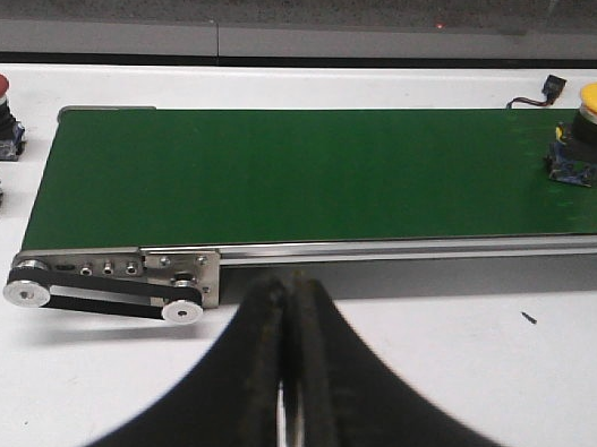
The distance from the camera to pixel 512,97 is 65.4 cm.
Pixel 164,117 is at a depth of 46.3 cm.
In this image, the depth of pixel 580,293 is roughly 47.3 cm.
